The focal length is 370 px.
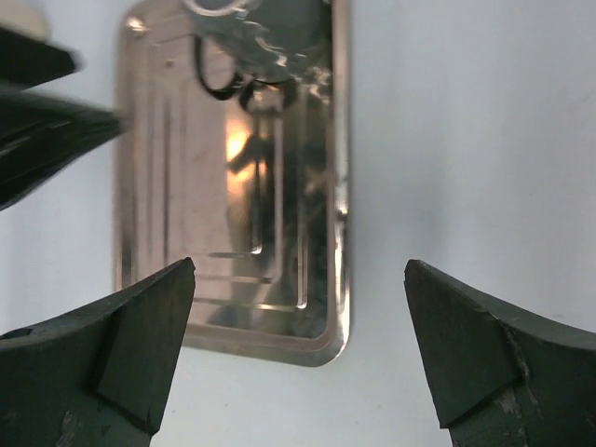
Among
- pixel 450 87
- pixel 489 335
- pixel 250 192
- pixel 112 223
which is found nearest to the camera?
pixel 489 335

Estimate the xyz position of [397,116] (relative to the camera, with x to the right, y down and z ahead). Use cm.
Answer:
(7.2, -8.3, 27.5)

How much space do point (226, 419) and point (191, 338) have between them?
0.082 metres

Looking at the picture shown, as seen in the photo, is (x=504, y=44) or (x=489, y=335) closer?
(x=489, y=335)

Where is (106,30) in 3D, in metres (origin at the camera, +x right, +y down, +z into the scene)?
(-0.223, -0.223, 0.410)

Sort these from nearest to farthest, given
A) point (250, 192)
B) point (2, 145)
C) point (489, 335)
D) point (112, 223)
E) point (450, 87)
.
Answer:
point (489, 335) < point (2, 145) < point (450, 87) < point (250, 192) < point (112, 223)

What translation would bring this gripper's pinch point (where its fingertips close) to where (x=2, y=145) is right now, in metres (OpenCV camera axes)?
(-0.138, -0.054, 0.018)

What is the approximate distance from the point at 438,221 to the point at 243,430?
25.2 cm

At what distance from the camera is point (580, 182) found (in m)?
0.227

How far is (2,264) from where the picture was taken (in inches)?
19.22

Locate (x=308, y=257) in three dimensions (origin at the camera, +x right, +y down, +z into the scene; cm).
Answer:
(0.5, 2.6, 30.3)

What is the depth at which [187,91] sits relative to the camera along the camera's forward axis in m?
0.358

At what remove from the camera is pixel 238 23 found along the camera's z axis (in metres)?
0.236

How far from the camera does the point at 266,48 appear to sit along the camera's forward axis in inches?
10.51

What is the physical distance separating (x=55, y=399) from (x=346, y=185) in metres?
0.240

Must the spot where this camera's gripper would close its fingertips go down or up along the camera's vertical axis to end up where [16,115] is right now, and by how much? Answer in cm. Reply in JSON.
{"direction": "up", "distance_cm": 6.8}

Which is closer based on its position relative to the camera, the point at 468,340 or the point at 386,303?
the point at 468,340

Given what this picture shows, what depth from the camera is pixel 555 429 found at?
0.066 metres

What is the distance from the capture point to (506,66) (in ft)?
0.802

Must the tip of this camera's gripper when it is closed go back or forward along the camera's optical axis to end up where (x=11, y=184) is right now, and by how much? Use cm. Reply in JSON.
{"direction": "forward", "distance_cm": 2.8}

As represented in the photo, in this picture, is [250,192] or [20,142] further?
[250,192]

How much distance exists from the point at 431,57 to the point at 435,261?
0.149 meters

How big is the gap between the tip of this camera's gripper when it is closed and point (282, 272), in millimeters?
165

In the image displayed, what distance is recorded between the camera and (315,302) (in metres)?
0.300

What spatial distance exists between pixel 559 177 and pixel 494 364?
0.203 meters

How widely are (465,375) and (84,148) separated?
0.205 m

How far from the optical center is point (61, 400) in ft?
0.223
